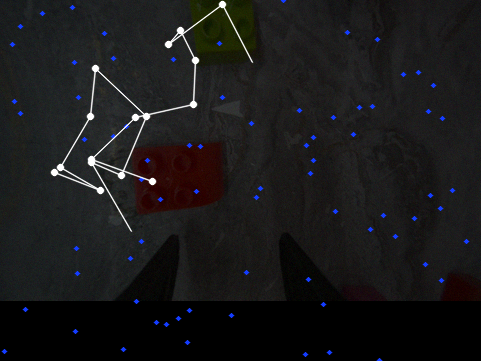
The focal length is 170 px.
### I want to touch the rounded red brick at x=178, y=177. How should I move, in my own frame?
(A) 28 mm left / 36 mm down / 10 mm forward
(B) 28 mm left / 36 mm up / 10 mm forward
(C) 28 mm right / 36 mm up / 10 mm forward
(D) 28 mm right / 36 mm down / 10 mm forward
B

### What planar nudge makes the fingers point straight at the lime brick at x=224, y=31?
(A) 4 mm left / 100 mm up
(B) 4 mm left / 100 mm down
A

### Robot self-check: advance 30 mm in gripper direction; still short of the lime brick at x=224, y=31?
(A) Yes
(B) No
A

